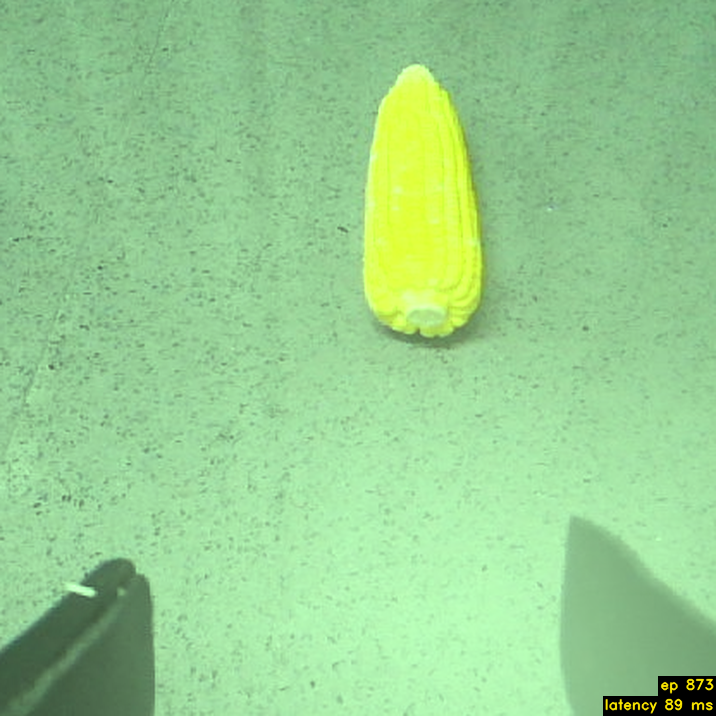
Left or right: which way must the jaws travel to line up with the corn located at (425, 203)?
right

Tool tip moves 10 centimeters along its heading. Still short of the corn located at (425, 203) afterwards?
yes

